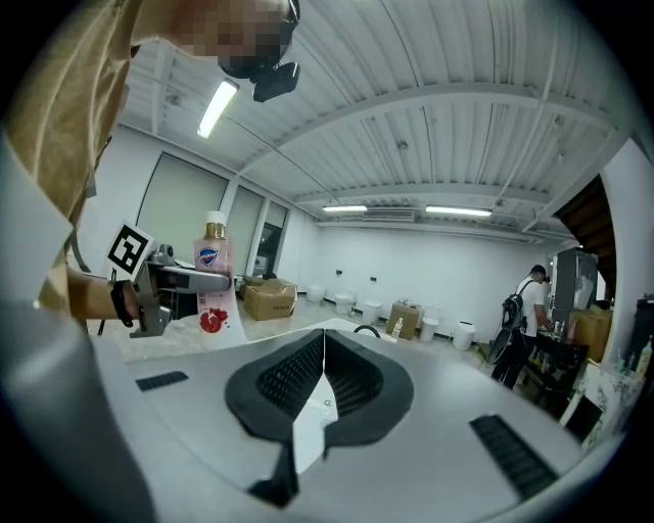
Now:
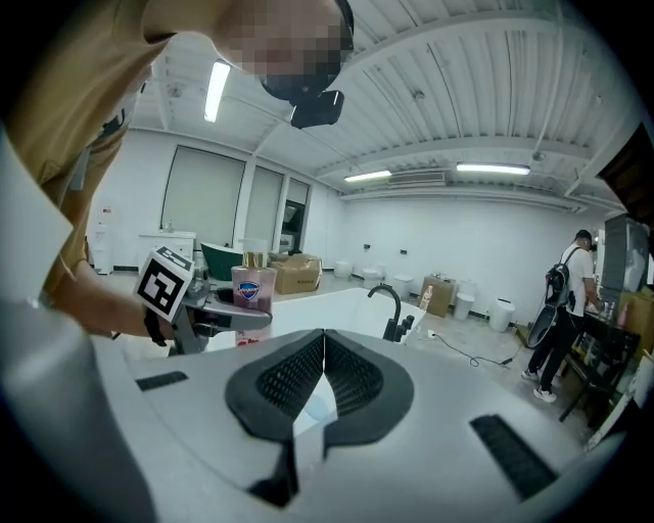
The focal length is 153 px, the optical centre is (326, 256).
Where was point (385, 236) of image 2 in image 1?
[357, 263]
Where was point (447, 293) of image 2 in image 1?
[413, 318]
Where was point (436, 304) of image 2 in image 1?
[405, 329]
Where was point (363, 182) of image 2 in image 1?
[339, 212]
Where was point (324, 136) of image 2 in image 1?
[309, 168]
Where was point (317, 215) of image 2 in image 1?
[293, 239]
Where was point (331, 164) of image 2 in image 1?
[311, 193]
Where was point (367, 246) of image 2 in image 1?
[339, 272]
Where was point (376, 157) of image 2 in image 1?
[355, 193]
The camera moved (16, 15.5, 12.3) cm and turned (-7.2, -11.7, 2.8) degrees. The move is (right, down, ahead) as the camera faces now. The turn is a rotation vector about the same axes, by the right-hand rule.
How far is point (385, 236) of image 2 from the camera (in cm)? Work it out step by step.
Match in image 1: (357, 263)
Lens distortion: small
Corrected for the turn = (357, 263) rotated by (7.2, 11.7, -2.8) degrees = (391, 241)
Parallax in x = 391 − 385 = 6 px, too small to triangulate
Depth by eye ≈ 400.2 cm
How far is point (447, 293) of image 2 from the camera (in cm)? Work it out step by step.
Match in image 1: (413, 318)
Lens distortion: too large to triangulate
Depth by eye ≈ 231.4 cm
